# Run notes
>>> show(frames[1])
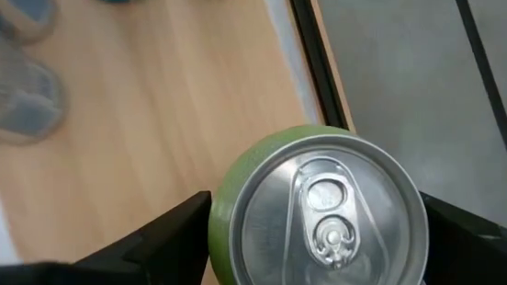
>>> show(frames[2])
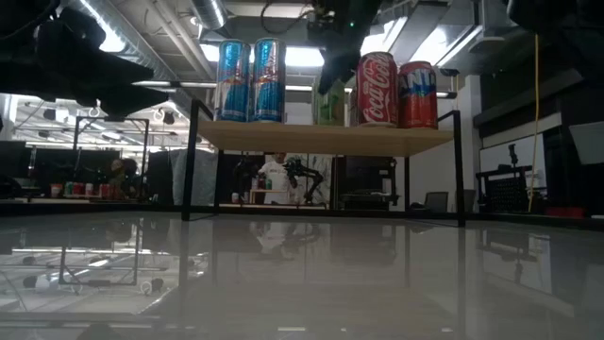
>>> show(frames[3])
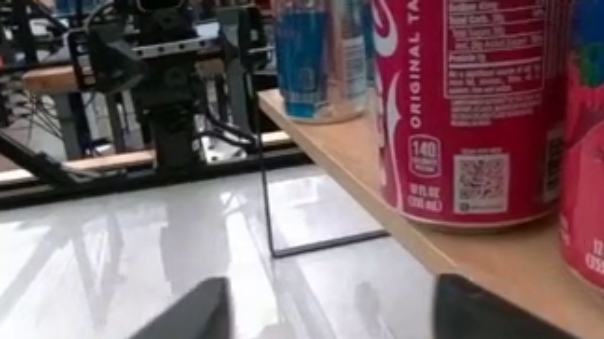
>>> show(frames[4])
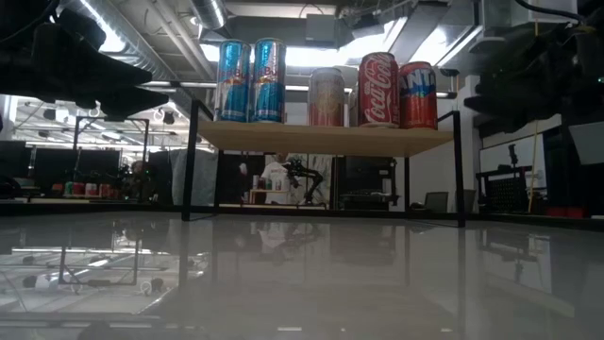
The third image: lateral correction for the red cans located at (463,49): Right
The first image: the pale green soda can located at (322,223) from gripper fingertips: 3 centimetres
